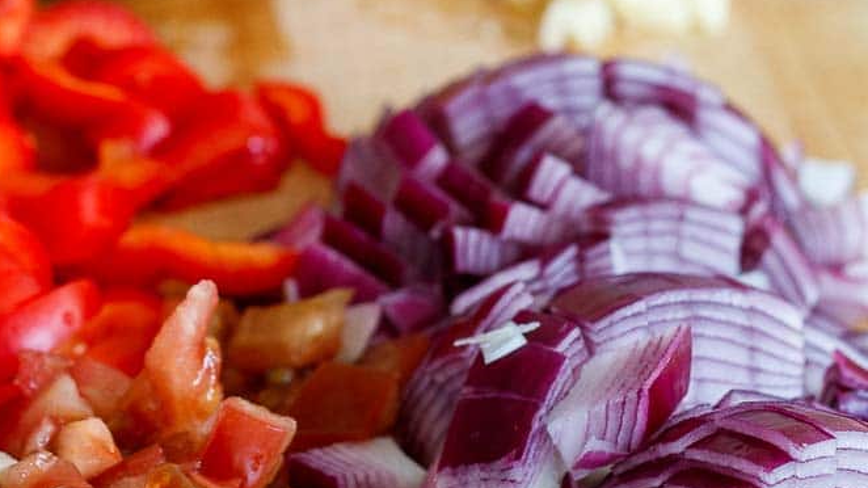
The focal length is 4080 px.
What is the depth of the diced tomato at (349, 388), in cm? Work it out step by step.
Edge pixels: (294, 448), (425, 339)
Physical size ≈ 3.5 cm
Size in the image = √((425 - 294)² + (448 - 339)²) = 170 px
Depth = focal length × physical size / size in the image = 4080 × 3.5 / 170 = 84.0 cm
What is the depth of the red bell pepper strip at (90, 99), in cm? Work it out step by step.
Edge pixels: (11, 74), (168, 137)
Physical size ≈ 3.7 cm
Size in the image = √((168 - 11)² + (137 - 74)²) = 169 px
Depth = focal length × physical size / size in the image = 4080 × 3.7 / 169 = 89.3 cm
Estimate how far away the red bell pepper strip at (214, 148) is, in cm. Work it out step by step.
Edge pixels: (154, 154), (288, 154)
Physical size ≈ 2.9 cm
Size in the image = 288 - 154 = 134 px
Depth = focal length × physical size / size in the image = 4080 × 2.9 / 134 = 88.3 cm
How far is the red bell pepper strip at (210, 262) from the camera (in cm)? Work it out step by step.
Edge pixels: (109, 247), (292, 271)
Physical size ≈ 3.9 cm
Size in the image = √((292 - 109)² + (271 - 247)²) = 185 px
Depth = focal length × physical size / size in the image = 4080 × 3.9 / 185 = 86.0 cm
